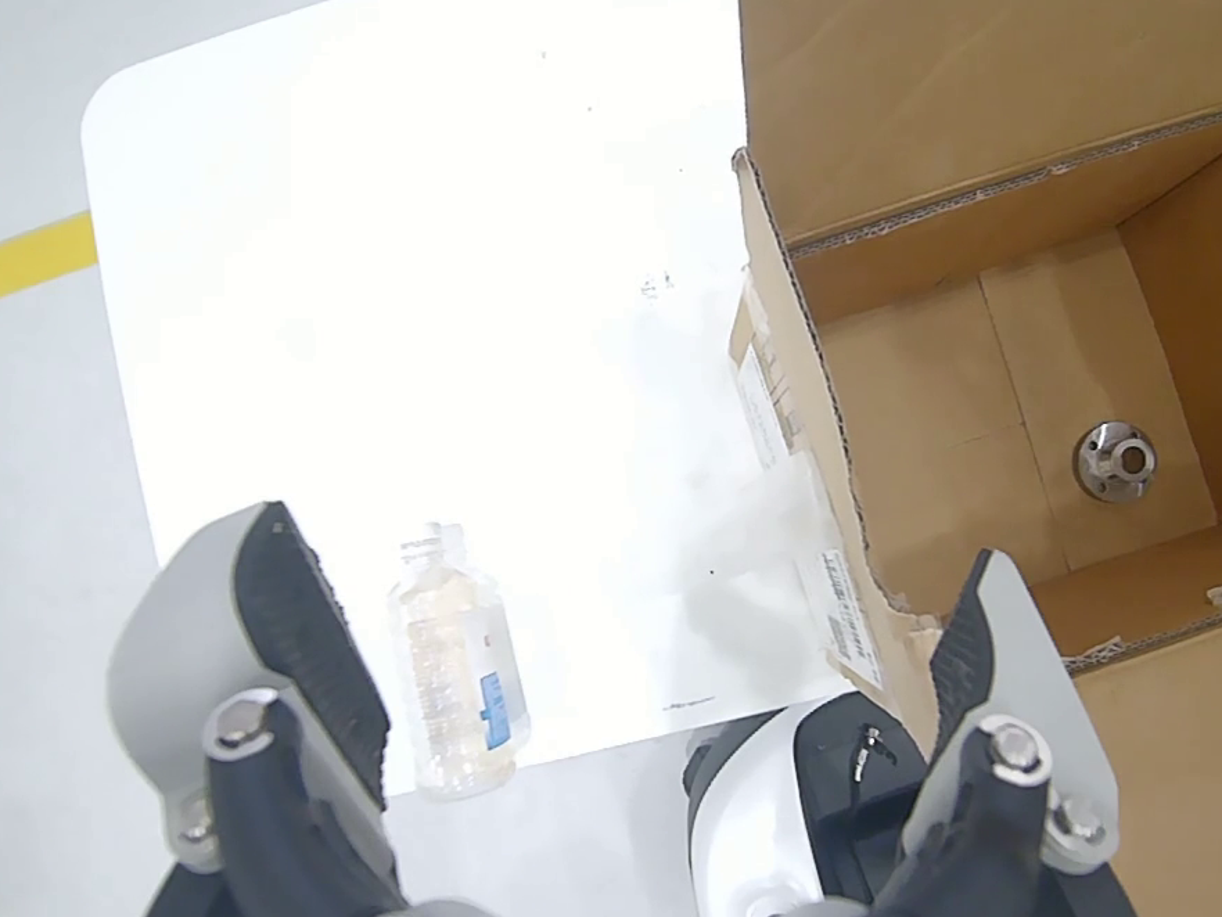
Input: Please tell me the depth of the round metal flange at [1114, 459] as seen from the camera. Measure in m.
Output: about 0.436m
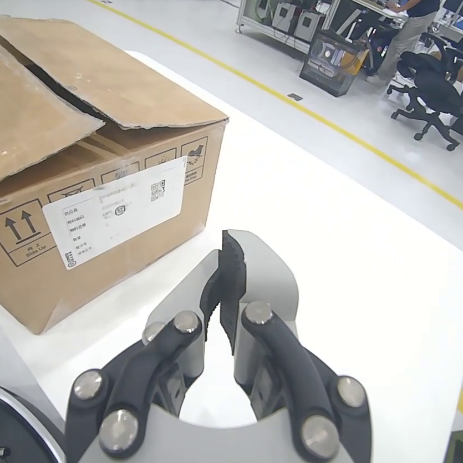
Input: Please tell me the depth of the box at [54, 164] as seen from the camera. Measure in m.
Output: about 0.179m
